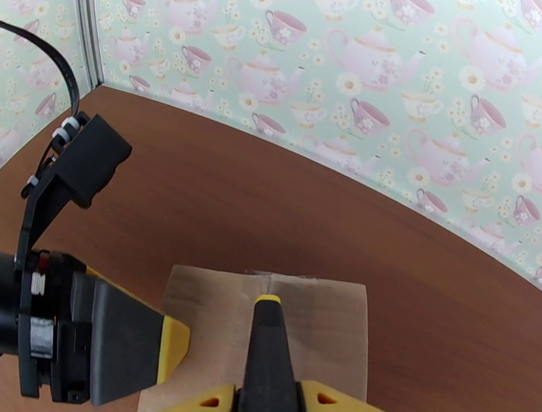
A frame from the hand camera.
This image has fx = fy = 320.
Prompt: depth of the spot at pixel 423,319
Response: 37.0 cm

Prompt: Along the optical axis, what's the offset from the spot at pixel 212,326 to the spot at pixel 424,329?
Response: 18.3 cm

Prompt: The spot at pixel 103,216 or the spot at pixel 216,371, which one's closer?
Response: the spot at pixel 216,371

Prompt: how far away is the spot at pixel 59,319 from the camera in this shot
Response: 10.9 cm

Prompt: If I'm looking through this camera, how far away is the spot at pixel 386,265?
Response: 41.7 cm

